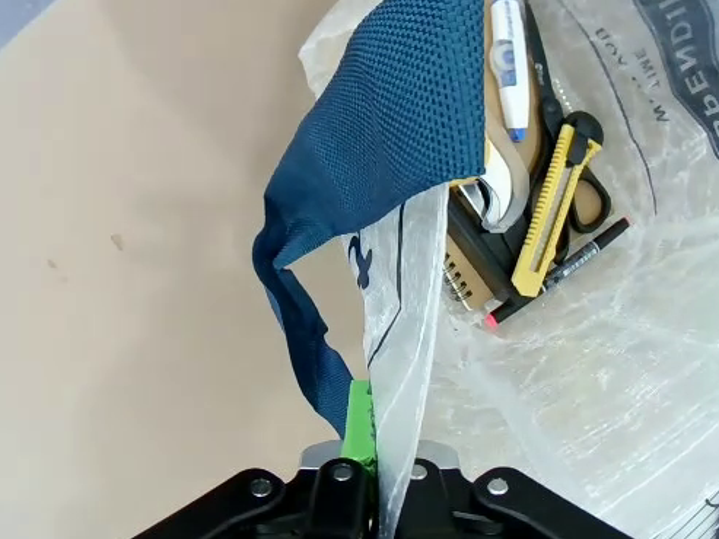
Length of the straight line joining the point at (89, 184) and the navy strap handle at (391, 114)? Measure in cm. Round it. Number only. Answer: 33
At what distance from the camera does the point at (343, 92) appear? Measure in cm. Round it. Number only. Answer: 12
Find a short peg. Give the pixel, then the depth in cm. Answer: Not in view.
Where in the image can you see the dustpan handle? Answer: Not in frame.
